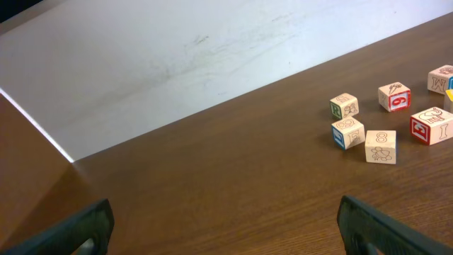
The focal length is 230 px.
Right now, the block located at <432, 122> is 29.7 cm from the gripper tips.
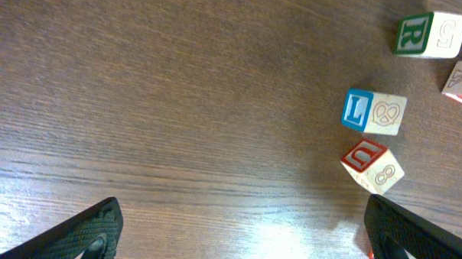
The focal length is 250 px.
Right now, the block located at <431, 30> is 18.3 cm from the gripper tips.
